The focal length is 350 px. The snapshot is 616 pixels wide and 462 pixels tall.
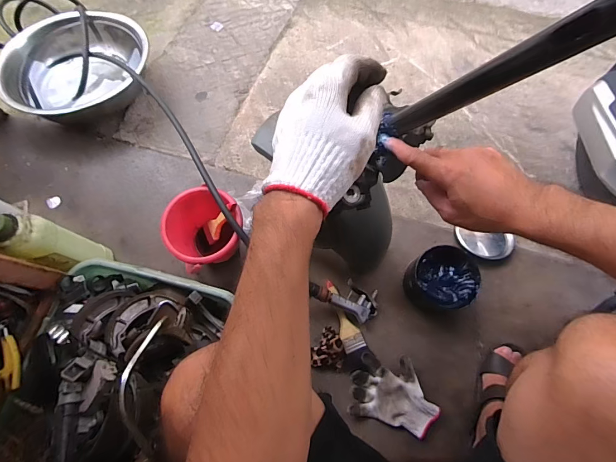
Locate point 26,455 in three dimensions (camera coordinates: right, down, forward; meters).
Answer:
(-0.385, 0.307, 0.480)

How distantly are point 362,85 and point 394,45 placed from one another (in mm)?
950

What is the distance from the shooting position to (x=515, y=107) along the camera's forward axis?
970 mm

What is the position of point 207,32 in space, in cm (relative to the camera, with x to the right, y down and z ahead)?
(-30.0, -59.2, 104.5)

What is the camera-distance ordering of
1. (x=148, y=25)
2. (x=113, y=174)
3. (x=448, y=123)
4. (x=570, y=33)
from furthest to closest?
(x=148, y=25)
(x=448, y=123)
(x=113, y=174)
(x=570, y=33)

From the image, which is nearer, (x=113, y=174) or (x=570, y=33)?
(x=570, y=33)

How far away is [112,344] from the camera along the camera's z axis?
0.518m

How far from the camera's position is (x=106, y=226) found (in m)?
0.800

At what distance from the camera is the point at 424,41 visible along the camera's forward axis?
1118 millimetres

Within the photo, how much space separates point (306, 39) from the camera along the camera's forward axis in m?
1.066

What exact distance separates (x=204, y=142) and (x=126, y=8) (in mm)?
610

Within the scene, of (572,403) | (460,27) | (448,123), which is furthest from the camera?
(460,27)

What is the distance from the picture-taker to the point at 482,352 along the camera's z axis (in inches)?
28.30

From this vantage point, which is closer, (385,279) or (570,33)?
(570,33)

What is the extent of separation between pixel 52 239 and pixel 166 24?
80.4 cm

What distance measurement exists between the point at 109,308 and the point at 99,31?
82.0 centimetres

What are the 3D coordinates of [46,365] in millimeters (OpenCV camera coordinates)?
(-367, 189, 492)

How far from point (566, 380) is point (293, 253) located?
0.233 m

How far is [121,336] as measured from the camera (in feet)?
1.735

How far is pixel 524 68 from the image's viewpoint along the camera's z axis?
0.824ft

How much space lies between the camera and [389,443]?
67.9 centimetres

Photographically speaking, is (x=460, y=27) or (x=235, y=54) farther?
(x=460, y=27)

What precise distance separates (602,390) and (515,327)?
0.544 metres
